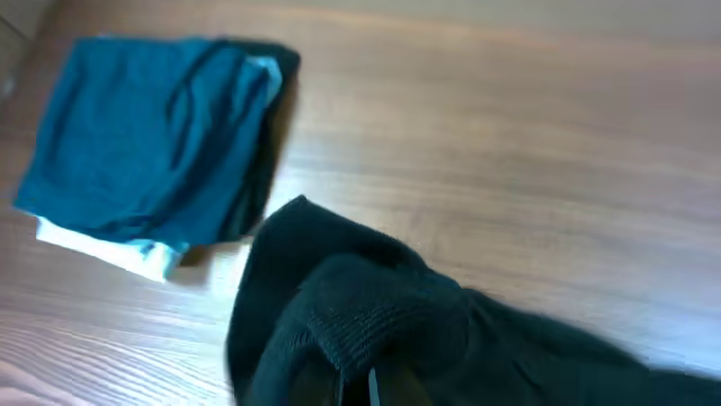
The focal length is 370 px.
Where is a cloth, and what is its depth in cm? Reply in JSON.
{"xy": [143, 159], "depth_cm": 41.4}
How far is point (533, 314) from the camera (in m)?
0.402
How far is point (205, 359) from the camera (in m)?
0.425
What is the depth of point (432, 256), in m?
0.429
